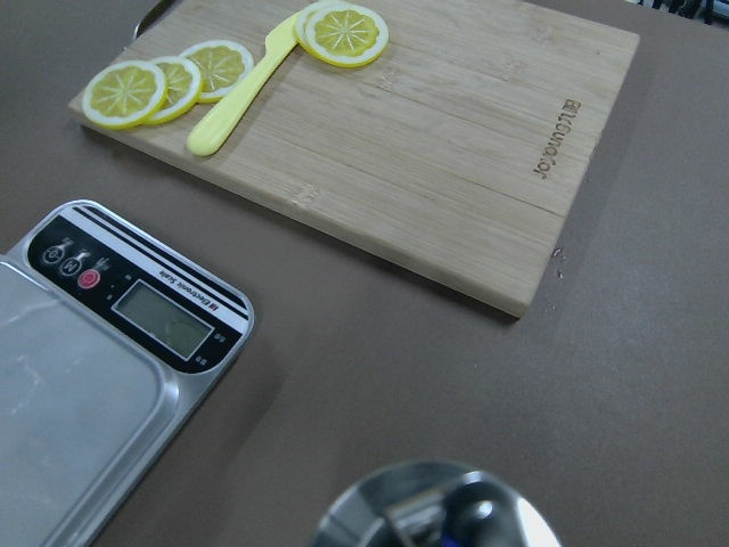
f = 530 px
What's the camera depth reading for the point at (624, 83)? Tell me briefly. Roughly 14.7 inches.
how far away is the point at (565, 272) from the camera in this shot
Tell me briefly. 12.0 inches.
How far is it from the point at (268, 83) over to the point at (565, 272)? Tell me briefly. That's roughly 9.0 inches.
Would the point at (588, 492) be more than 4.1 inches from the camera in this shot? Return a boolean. True
